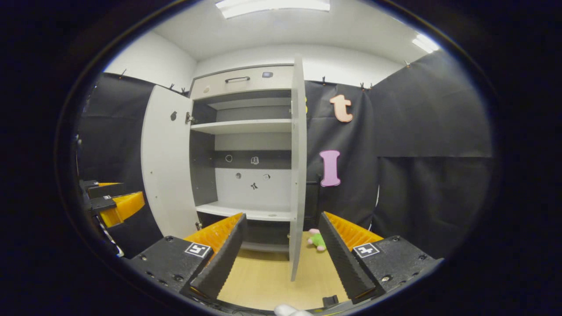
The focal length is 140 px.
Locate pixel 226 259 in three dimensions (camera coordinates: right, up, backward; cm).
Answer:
(-4.0, -7.9, -7.2)

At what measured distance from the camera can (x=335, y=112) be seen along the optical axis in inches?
42.88

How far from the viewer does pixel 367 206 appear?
1.06m

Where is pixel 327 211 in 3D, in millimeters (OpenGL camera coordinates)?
(398, -496, -1108)

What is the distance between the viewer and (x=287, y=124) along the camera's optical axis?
0.57 meters

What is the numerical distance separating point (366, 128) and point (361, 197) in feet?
2.28

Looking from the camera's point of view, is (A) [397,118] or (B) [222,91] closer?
(B) [222,91]

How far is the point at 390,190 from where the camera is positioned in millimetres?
883

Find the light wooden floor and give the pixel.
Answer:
(263, 281)

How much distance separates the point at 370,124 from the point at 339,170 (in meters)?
0.59

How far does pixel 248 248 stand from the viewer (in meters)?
0.60

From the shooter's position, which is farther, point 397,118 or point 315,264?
point 397,118

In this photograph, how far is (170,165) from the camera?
43.4cm

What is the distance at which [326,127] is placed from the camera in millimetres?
1090

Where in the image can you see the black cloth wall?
[430, 184]

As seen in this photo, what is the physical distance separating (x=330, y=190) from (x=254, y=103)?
935 mm

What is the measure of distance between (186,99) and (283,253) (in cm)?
108.2

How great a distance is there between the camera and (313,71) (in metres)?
1.14

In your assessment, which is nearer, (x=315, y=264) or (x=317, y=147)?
(x=315, y=264)
